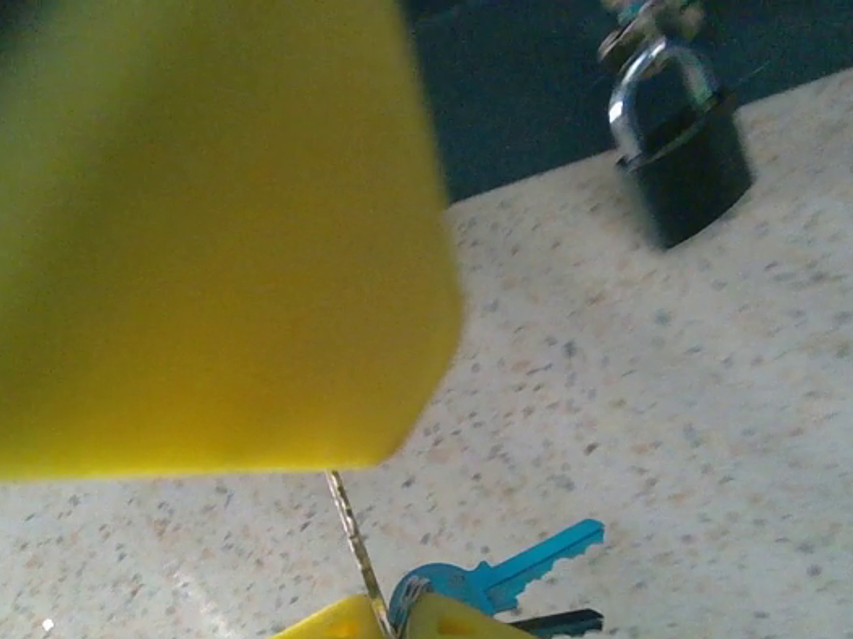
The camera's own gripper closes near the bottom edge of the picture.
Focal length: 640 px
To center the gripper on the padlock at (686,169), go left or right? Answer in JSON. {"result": "right"}
